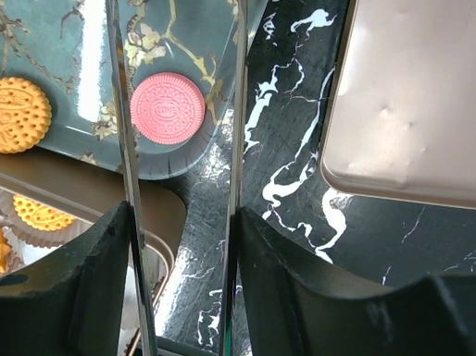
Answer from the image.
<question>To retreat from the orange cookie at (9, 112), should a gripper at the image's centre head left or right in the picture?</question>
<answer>right</answer>
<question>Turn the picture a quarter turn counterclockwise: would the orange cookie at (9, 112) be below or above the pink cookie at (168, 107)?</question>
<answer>below</answer>
